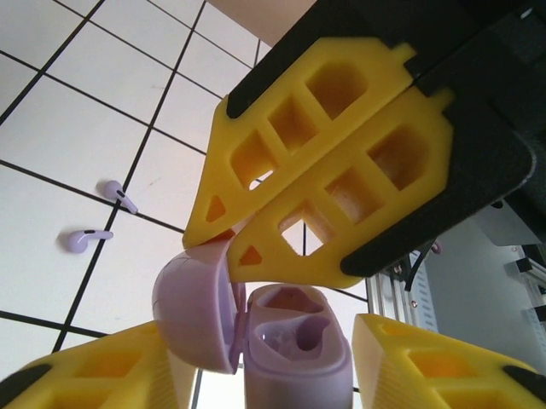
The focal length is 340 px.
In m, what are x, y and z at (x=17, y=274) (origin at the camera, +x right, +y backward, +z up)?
(-0.166, -0.219, -0.045)

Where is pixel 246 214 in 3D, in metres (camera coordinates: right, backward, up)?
(-0.006, -0.077, -0.002)

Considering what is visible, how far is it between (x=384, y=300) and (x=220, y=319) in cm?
40.0

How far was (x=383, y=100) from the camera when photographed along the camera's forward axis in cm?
6.5

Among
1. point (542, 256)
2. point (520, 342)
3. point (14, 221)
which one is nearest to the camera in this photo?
point (14, 221)

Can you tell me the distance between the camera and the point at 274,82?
7.3cm

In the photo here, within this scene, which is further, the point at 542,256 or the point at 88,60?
the point at 542,256

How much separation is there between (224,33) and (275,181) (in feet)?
1.635

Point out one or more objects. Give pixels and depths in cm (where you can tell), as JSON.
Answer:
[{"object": "lid", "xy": [192, 307], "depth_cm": 6.1}, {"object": "open lavender case", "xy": [299, 354]}]

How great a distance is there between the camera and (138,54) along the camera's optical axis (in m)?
0.375

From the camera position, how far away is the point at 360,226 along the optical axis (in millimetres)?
68

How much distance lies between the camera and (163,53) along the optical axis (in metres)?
0.401

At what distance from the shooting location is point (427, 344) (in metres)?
0.070

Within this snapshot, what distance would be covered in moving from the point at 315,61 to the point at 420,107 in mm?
23

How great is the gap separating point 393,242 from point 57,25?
399 millimetres

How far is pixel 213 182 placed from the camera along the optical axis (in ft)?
0.259

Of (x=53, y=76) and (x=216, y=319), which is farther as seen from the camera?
(x=53, y=76)

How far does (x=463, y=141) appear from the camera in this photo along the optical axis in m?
0.061
